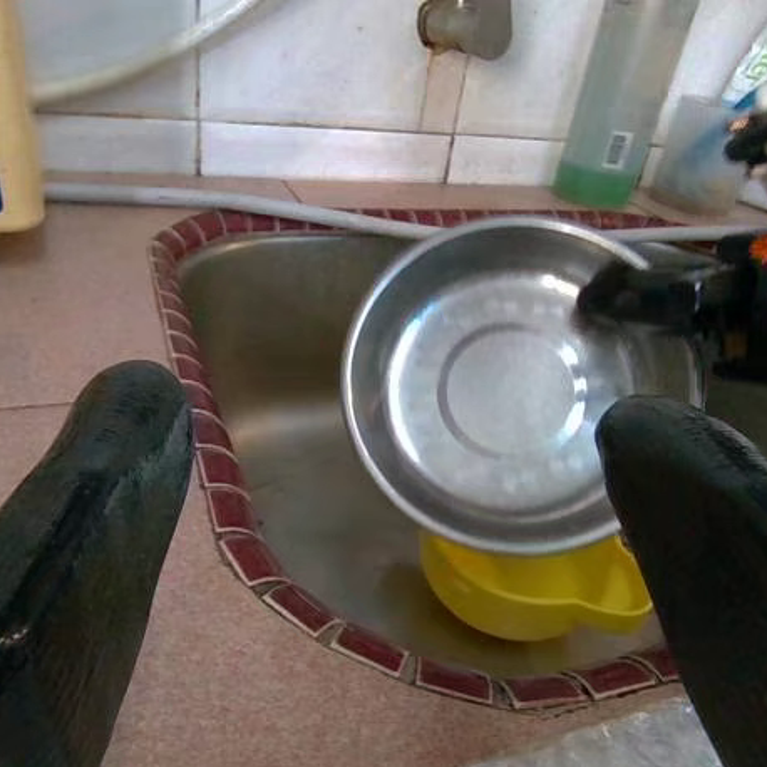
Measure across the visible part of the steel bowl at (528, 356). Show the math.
Physical span ≈ 13.0 cm
Edges: (420, 524), (605, 239)
Apparent span = √((605 − 420)² + (524 − 239)²) = 340 px
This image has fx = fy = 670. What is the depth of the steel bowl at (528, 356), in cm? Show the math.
Distance = focal length × physical span ÷ apparent span = 670 × 13.0 ÷ 340 = 25.6 cm
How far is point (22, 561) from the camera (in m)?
0.061
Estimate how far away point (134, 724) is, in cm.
13.9
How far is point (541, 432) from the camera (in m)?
0.274
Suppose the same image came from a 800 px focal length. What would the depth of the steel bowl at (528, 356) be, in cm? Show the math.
Distance = focal length × physical span ÷ apparent span = 800 × 13.0 ÷ 340 = 30.6 cm
